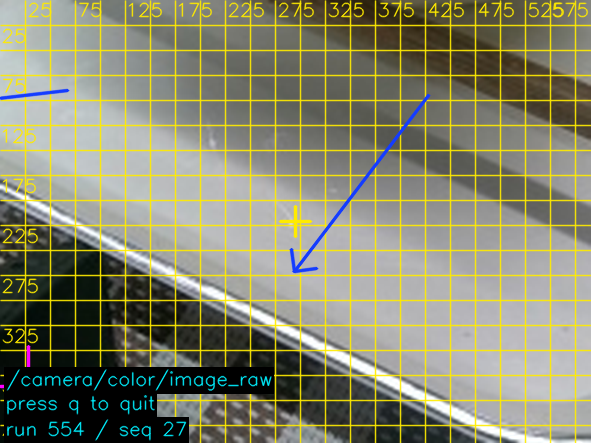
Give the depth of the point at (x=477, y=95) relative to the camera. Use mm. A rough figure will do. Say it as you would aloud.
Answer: one hundred thirteen millimetres
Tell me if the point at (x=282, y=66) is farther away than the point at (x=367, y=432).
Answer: yes
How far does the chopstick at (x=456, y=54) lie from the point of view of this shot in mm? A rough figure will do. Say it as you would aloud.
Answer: ninety-two millimetres
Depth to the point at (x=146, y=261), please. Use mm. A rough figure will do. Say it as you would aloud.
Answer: eighty-three millimetres
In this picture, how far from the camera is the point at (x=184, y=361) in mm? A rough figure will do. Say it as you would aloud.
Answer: ninety-nine millimetres
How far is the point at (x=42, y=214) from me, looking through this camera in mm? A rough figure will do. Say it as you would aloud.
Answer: eighty-seven millimetres
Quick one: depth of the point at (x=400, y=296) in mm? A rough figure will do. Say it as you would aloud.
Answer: ninety-eight millimetres
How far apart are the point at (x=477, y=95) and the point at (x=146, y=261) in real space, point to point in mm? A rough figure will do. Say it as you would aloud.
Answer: sixty-five millimetres
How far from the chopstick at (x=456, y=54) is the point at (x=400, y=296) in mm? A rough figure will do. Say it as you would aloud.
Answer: thirty-seven millimetres
